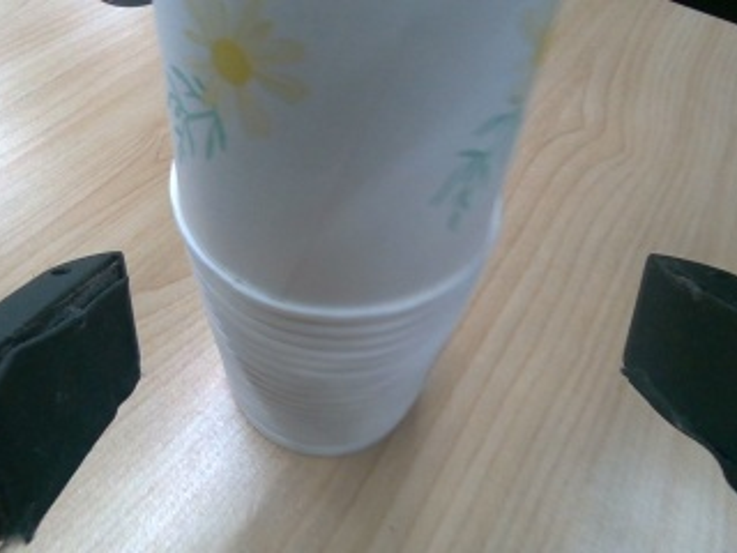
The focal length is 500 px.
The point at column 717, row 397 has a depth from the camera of 7.5 cm.
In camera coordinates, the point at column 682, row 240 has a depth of 24.7 cm.
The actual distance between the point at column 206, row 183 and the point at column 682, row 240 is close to 24.4 cm.
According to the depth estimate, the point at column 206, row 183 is 8.1 cm from the camera.
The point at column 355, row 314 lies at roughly 9.3 cm from the camera.
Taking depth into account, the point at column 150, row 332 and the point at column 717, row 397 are 17.7 cm apart.
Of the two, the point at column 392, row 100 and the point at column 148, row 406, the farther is the point at column 148, row 406.
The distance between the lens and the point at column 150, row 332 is 19.0 cm.
